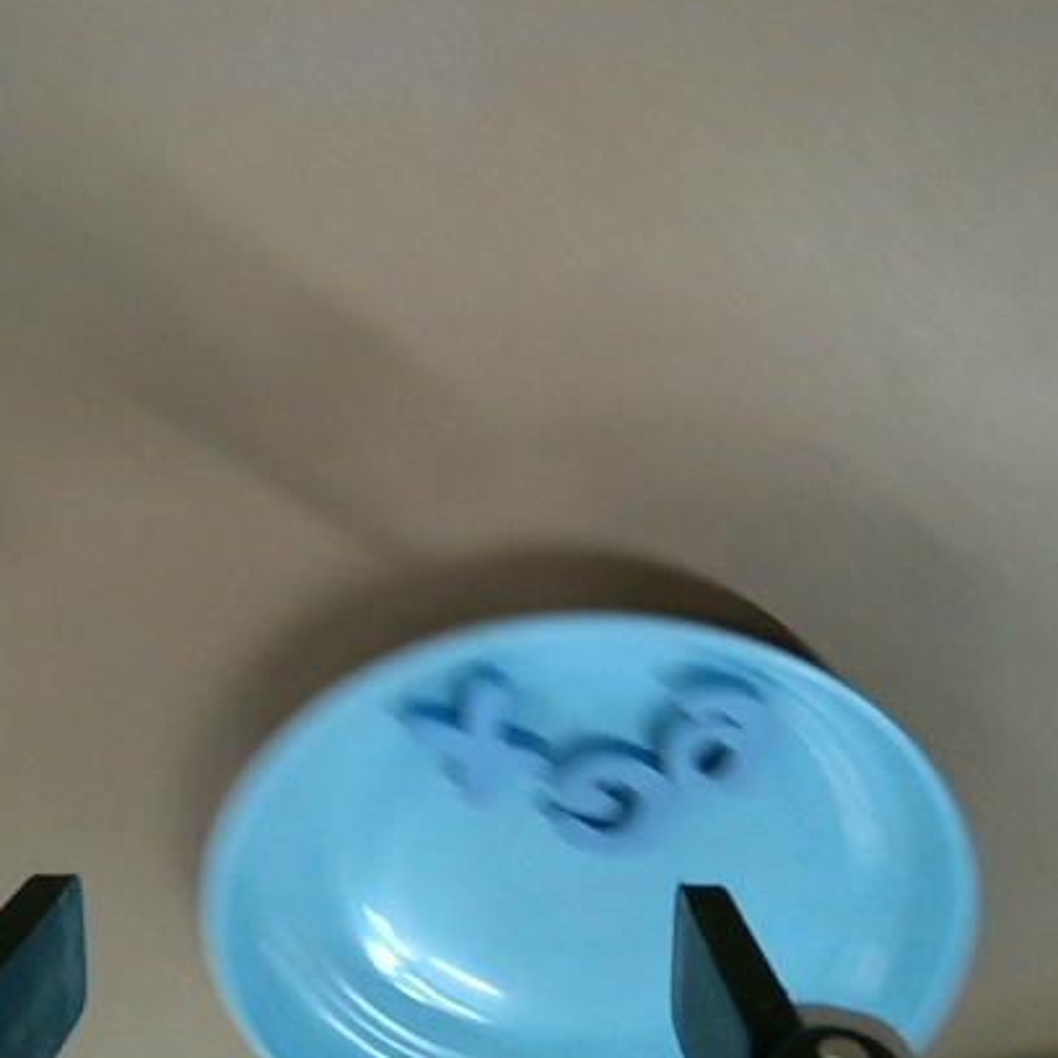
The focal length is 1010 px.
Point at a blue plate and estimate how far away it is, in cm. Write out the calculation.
Location: (462, 960)
Edge pixels: (237, 1022), (914, 746)
Apparent span = √((914 − 237)² + (1022 − 746)²) = 731 px
Real span ≈ 19.2 cm
Depth = focal length × real span / apparent span = 1010 × 19.2 / 731 = 26.5 cm
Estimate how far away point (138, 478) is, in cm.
23.9
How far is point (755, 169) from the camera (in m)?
0.206
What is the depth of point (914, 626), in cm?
24.9
